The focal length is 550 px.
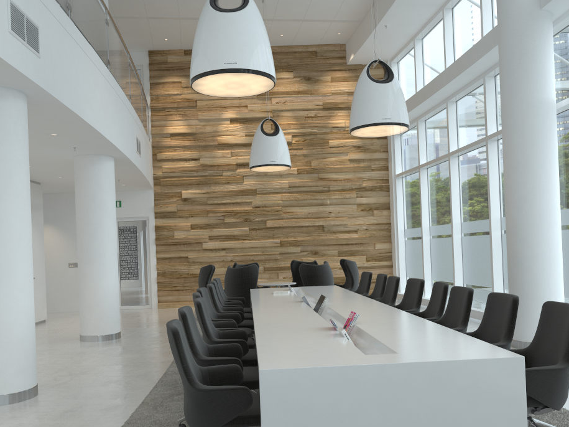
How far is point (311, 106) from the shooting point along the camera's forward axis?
14575 millimetres

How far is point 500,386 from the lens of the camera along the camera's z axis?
3.07 m

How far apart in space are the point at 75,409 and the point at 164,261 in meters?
9.37

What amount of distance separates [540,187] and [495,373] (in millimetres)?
4611

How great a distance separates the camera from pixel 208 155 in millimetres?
14384

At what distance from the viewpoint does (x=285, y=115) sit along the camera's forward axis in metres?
14.6

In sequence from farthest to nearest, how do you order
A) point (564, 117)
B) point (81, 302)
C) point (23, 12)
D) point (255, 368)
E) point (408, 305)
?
point (81, 302), point (564, 117), point (408, 305), point (23, 12), point (255, 368)

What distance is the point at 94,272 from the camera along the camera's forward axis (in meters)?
9.00

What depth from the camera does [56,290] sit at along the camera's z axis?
14.1m

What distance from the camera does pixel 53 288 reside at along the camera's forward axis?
1408cm

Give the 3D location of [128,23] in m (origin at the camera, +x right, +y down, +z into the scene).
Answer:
(-3.57, -4.33, 12.81)

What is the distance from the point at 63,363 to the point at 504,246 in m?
7.14

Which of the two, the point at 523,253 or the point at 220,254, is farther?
the point at 220,254

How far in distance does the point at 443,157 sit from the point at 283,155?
10.7ft

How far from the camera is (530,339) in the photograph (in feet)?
22.9

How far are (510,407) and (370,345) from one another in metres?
1.07

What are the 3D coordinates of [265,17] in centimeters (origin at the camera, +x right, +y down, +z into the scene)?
(-44, -445, 1284)

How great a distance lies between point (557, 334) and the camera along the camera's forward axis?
3585mm

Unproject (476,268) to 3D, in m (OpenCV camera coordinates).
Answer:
(3.61, 1.04, 10.40)

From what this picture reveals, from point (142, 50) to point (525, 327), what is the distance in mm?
11547

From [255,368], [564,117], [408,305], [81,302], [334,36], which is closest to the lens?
[255,368]

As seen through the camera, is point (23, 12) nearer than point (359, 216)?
Yes

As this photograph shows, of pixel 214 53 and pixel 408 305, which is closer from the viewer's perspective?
pixel 214 53
